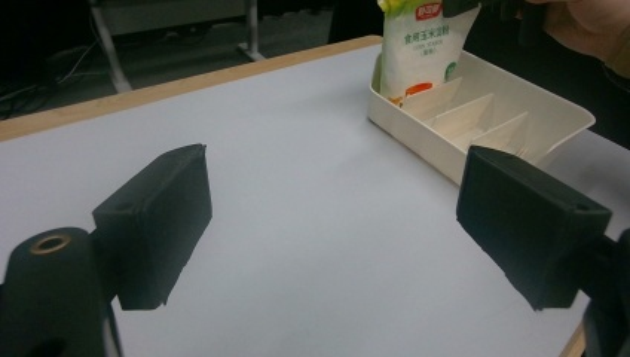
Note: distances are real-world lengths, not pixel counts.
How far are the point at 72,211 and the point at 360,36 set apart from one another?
1451mm

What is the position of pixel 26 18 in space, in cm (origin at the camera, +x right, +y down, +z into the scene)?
(-139.3, -77.1, 154.8)

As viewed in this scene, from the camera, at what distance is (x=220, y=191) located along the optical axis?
345 millimetres

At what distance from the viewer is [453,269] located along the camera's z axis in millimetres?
306

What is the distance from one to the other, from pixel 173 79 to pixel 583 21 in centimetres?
178.3

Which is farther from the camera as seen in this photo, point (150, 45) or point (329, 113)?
point (150, 45)

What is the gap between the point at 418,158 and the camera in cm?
41.9

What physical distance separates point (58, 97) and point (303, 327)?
1.822m

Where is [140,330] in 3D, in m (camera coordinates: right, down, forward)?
(-0.130, 0.113, 0.238)

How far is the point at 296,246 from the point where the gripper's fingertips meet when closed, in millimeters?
212

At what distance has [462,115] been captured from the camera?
0.418 metres

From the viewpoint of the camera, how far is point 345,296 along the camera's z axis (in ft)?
0.905

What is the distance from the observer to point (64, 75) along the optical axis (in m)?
1.607

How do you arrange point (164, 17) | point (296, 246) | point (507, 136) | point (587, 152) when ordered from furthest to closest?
point (164, 17) > point (587, 152) > point (507, 136) > point (296, 246)

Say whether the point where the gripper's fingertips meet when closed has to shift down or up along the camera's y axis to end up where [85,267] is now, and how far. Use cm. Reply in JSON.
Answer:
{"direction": "down", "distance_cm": 2.0}

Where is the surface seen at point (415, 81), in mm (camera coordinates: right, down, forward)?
(134, -131, 431)

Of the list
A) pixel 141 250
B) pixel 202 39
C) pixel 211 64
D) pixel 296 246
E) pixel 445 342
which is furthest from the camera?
pixel 202 39

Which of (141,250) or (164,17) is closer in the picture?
(141,250)

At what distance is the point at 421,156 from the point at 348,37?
51.34 inches

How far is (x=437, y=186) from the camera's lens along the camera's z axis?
38.6 cm

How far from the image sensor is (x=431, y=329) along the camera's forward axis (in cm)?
26.3

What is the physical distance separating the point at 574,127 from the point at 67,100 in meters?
1.881

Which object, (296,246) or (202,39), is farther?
(202,39)

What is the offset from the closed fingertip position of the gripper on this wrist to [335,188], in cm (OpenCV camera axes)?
(1.8, 1.5, 25.9)

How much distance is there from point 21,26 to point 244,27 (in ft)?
4.161

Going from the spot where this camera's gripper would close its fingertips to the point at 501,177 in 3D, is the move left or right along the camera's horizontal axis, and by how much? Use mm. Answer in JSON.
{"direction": "right", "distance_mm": 45}

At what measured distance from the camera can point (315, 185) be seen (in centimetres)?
36.7
